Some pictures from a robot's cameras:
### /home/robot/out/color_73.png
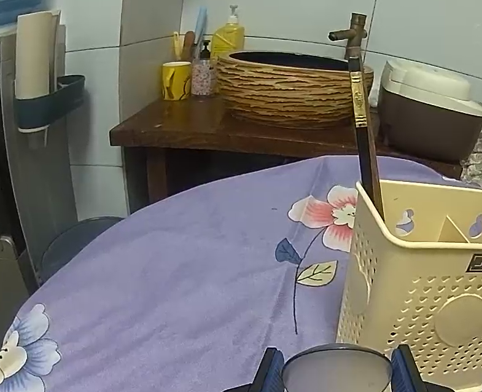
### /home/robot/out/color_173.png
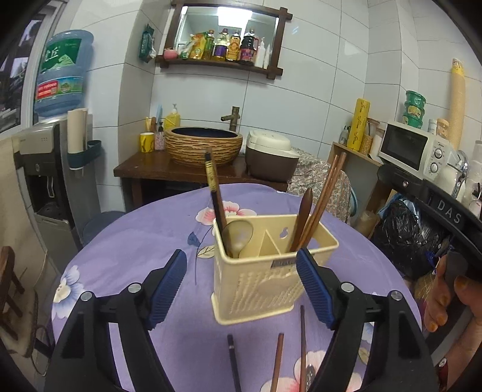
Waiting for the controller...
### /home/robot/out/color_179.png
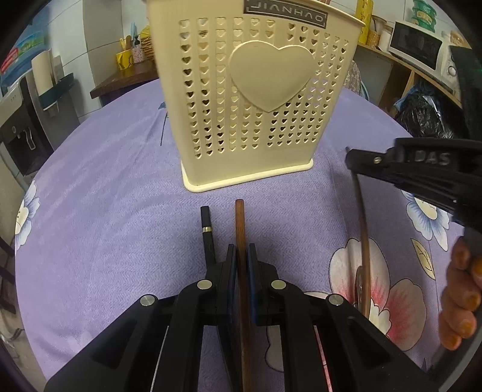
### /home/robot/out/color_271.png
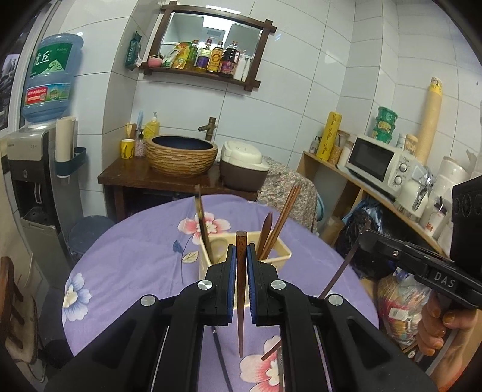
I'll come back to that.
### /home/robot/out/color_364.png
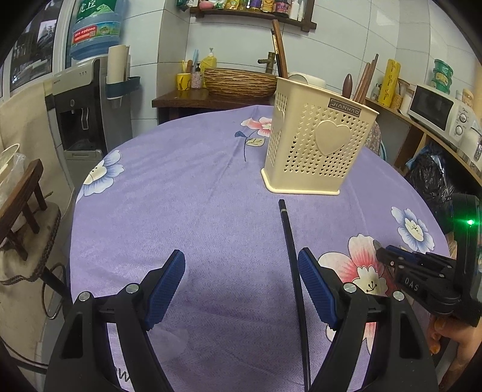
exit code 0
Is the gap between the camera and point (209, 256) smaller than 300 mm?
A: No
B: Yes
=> B: Yes
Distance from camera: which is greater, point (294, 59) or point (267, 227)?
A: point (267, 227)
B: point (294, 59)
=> B: point (294, 59)
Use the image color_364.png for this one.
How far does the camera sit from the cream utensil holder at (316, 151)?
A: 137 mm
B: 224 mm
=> B: 224 mm
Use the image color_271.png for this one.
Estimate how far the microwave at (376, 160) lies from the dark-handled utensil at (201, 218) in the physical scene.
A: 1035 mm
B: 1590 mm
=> A: 1035 mm
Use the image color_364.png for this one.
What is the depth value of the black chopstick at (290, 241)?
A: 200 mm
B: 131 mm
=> A: 200 mm
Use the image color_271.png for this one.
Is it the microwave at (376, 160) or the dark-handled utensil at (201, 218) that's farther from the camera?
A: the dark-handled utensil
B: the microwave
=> B: the microwave
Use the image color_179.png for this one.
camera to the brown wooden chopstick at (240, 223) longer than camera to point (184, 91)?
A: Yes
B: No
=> A: Yes
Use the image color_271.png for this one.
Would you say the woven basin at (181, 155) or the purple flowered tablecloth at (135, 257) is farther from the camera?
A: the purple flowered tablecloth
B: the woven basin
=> B: the woven basin
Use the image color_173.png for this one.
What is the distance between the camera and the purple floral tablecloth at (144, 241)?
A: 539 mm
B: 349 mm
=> B: 349 mm
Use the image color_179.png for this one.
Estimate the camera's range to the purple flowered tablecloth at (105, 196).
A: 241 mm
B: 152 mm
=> B: 152 mm
